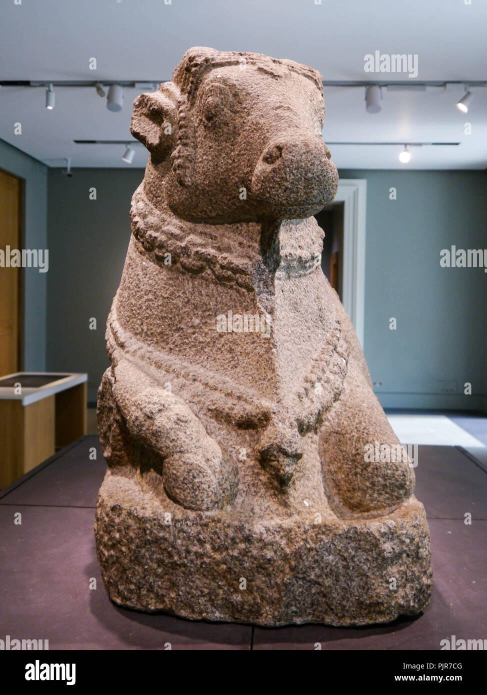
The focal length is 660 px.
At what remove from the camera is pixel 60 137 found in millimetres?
5359

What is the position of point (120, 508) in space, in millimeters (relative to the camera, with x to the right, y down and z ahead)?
(-319, 419, 1704)

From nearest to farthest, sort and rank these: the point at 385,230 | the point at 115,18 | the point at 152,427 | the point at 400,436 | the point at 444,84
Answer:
the point at 152,427, the point at 115,18, the point at 444,84, the point at 400,436, the point at 385,230

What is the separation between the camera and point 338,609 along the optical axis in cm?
168

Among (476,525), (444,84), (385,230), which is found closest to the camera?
(476,525)

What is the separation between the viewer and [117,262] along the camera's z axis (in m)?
6.27

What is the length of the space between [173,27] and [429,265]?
3.61 metres

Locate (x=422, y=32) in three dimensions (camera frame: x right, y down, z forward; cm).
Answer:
(93, -165, 342)

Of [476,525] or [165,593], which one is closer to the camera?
[165,593]

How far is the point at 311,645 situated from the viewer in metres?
1.60

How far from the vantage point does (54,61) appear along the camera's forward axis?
12.5 feet

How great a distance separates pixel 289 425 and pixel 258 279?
1.36 feet

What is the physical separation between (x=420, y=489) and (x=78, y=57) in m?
2.99

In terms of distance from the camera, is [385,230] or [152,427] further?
[385,230]

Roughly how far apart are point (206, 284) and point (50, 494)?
1.34 meters

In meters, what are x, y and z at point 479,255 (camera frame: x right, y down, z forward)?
(2.29, -0.89, 6.34)

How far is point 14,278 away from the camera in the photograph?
5.82 meters

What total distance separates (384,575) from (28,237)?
5.14 metres

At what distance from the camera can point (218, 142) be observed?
1792 millimetres

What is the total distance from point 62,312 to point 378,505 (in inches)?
205

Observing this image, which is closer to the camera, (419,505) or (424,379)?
(419,505)

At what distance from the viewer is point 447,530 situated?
2.36m

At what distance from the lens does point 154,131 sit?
1.92 metres
